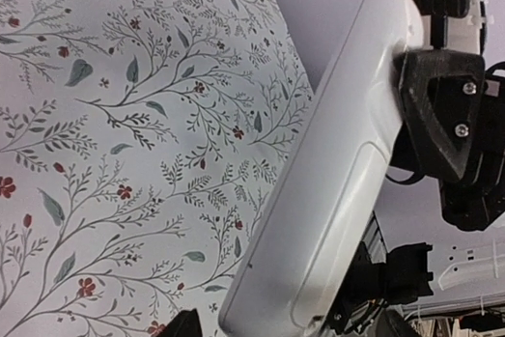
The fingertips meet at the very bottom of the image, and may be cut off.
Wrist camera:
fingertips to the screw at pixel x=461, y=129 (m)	0.116
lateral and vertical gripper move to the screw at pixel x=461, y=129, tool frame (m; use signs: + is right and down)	(0.081, -0.040)
